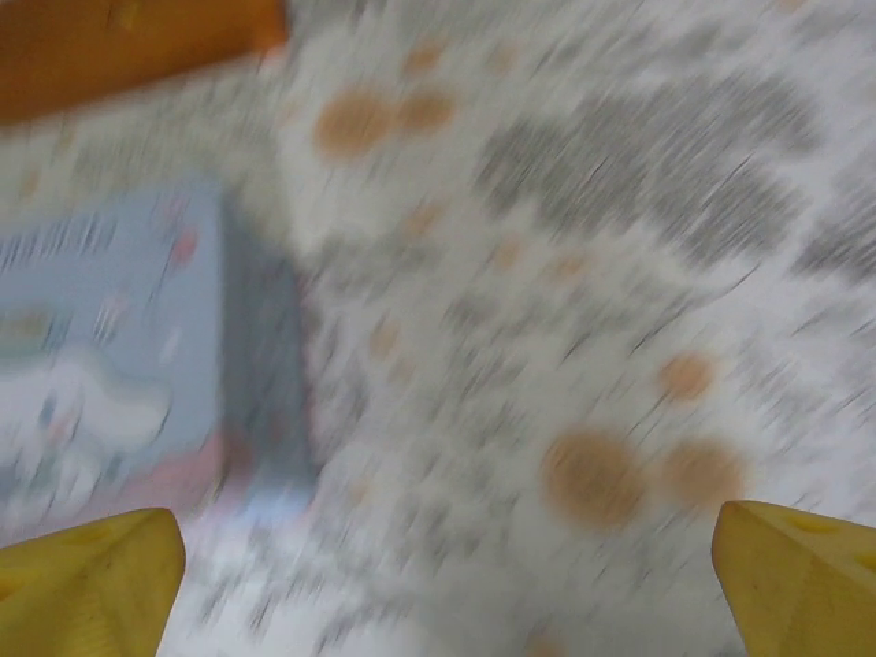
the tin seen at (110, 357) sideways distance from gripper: Left 116 millimetres.
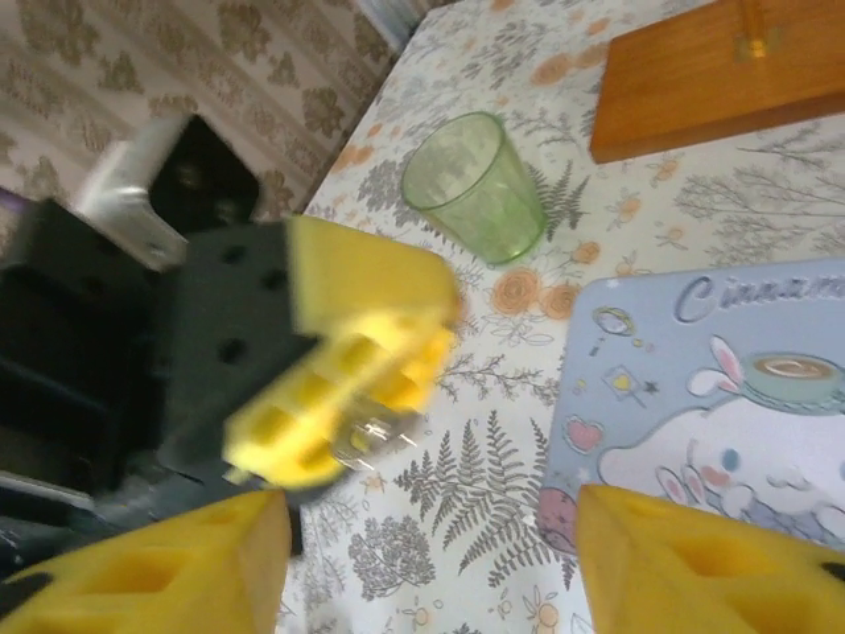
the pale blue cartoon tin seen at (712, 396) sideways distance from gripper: Right 111 millimetres.
